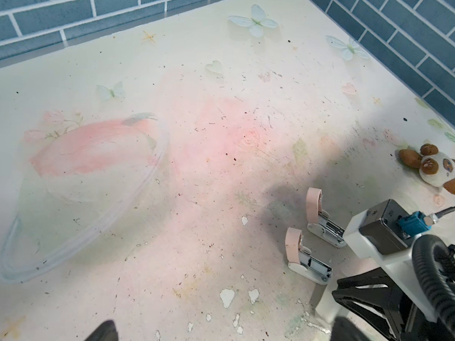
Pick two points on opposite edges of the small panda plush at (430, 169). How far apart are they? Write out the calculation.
Real span ≈ 5.8 cm
Edges: (424, 180), (441, 152)
Span in the image = sqrt((441 - 424)^2 + (180 - 152)^2) = 33 px
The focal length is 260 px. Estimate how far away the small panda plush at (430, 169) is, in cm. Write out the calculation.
Depth = focal length * real span / span in the image = 260 * 5.8 / 33 = 45.7 cm
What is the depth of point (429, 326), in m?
0.22
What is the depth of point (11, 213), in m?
0.32
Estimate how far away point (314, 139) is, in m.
0.48
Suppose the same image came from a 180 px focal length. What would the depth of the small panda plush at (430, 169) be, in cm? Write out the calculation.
Depth = focal length * real span / span in the image = 180 * 5.8 / 33 = 31.6 cm
